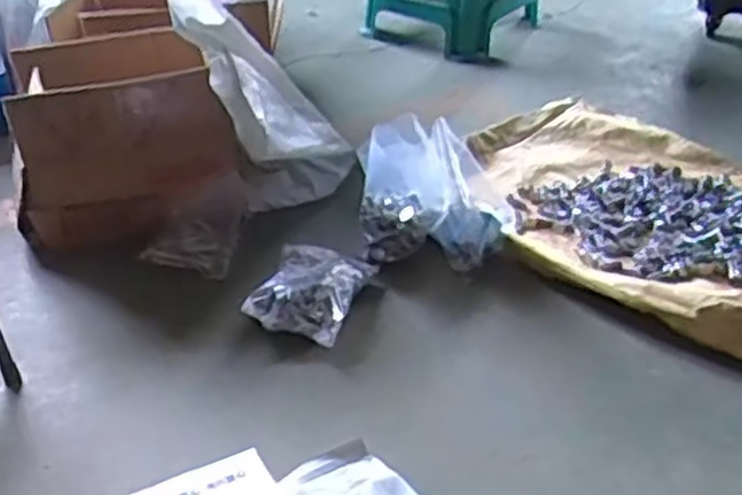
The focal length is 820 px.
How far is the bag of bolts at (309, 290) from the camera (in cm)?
120.4
